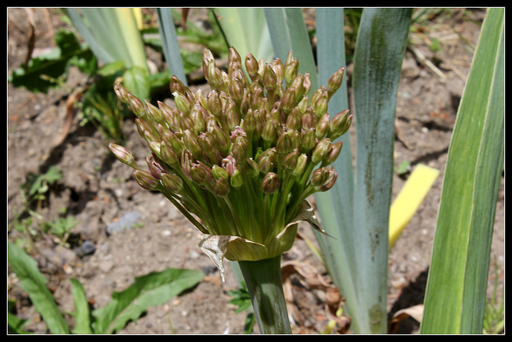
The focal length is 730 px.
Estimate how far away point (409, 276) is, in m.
0.35
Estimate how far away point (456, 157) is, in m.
0.23
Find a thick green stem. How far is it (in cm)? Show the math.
Location: (267, 294)
Edges: (258, 260), (278, 333)
Size in the image = sqrt((278 - 258)^2 + (333 - 260)^2) = 76 px
True size ≈ 2.1 cm
Depth = focal length * true size / size in the image = 730 * 2.1 / 76 = 20.2 cm
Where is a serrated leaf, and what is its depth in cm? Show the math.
Location: (143, 297)
Edges: (93, 324), (199, 271)
Size in the image = sqrt((199 - 93)^2 + (324 - 271)^2) = 119 px
True size ≈ 5.4 cm
Depth = focal length * true size / size in the image = 730 * 5.4 / 119 = 33.1 cm
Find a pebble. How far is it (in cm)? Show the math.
Location: (124, 222)
Edges: (106, 231), (140, 213)
Size in the image = sqrt((140 - 106)^2 + (231 - 213)^2) = 38 px
True size ≈ 2.0 cm
Depth = focal length * true size / size in the image = 730 * 2.0 / 38 = 38.4 cm
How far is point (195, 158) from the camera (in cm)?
19.0
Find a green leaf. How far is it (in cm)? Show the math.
Location: (469, 193)
Edges: (450, 332), (495, 8)
Size in the image = sqrt((495 - 450)^2 + (332 - 8)^2) = 327 px
True size ≈ 10.5 cm
Depth = focal length * true size / size in the image = 730 * 10.5 / 327 = 23.4 cm
